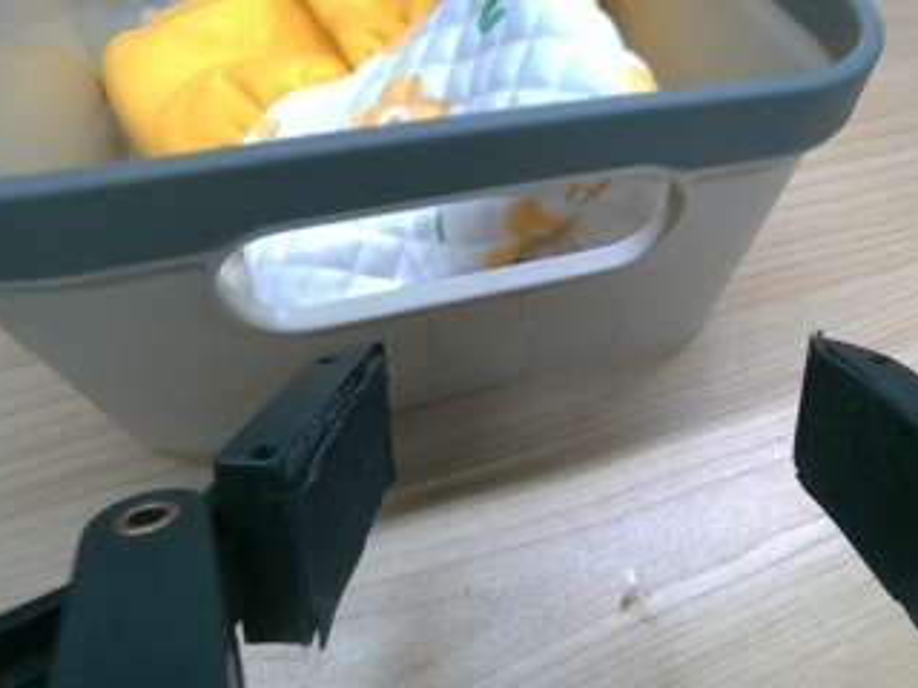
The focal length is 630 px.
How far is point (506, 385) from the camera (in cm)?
17.5
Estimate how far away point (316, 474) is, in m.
0.071
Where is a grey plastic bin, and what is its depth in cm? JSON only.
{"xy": [84, 250], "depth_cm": 8.8}
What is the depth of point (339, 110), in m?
0.173
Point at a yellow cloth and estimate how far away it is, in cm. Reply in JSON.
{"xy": [199, 70], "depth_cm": 19.5}
